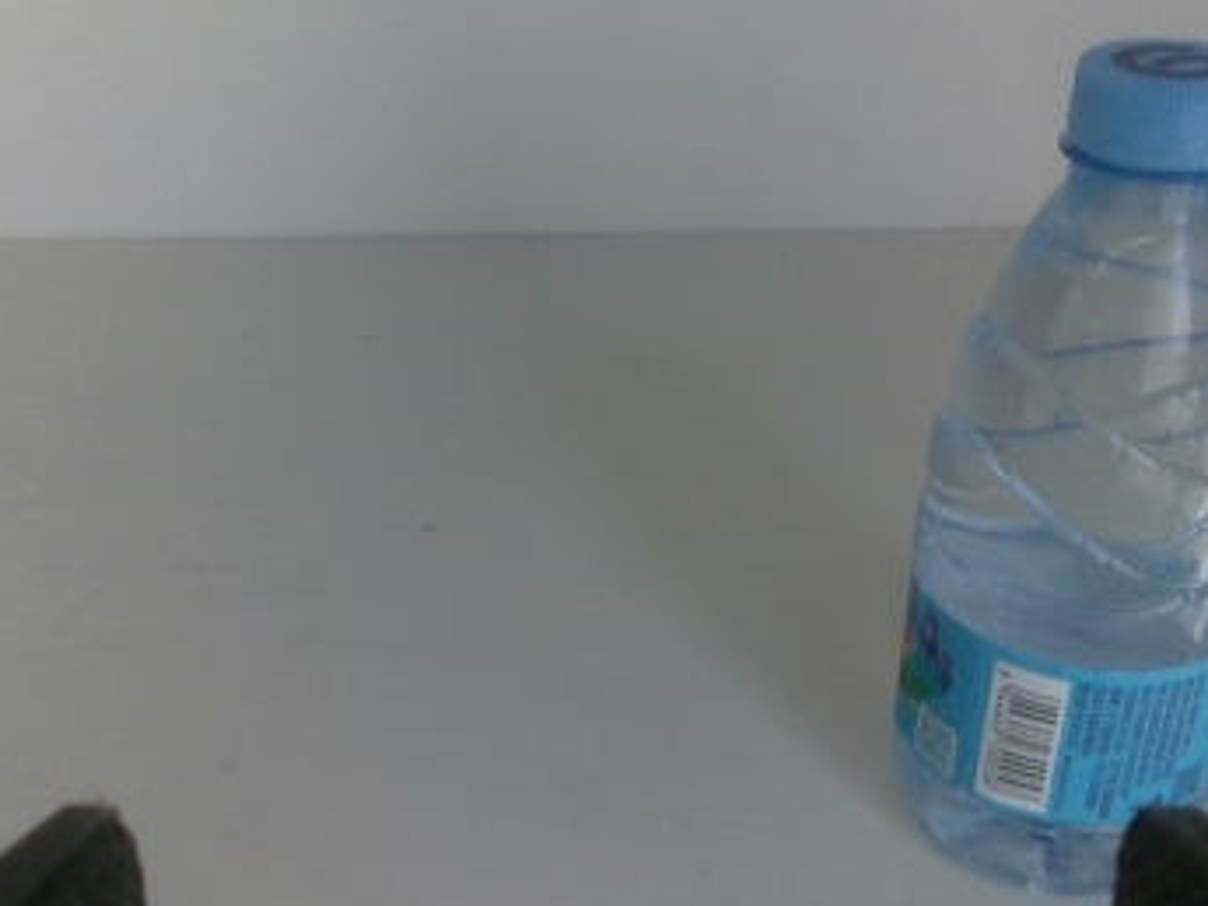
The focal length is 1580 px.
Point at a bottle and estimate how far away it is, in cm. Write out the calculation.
Location: (1097, 519)
Edges: (1051, 891), (1158, 41)
Span in the image = √((1158 - 1051)² + (891 - 41)²) = 857 px
Physical span ≈ 16.3 cm
Distance = focal length × physical span / span in the image = 1580 × 16.3 / 857 = 30.1 cm
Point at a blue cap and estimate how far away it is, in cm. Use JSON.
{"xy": [1167, 92], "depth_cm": 24.5}
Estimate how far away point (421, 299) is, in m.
0.60
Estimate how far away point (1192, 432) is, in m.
0.27
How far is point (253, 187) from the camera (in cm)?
61.4
